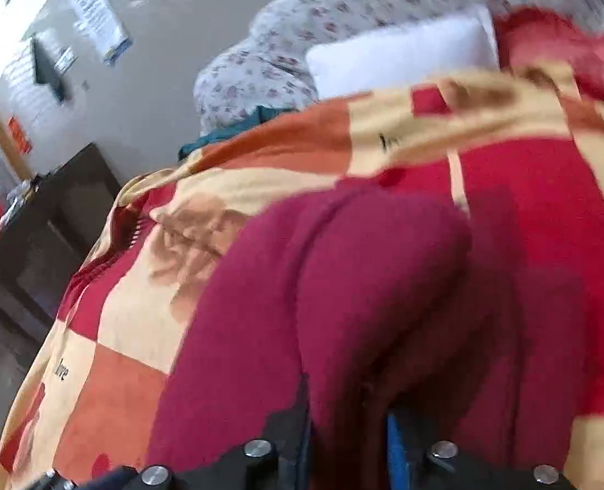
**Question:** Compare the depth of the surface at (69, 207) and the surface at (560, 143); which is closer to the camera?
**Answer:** the surface at (560, 143)

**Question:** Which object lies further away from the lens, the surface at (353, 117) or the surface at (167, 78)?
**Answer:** the surface at (167, 78)

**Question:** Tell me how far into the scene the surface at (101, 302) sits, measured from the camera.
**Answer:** 371 mm

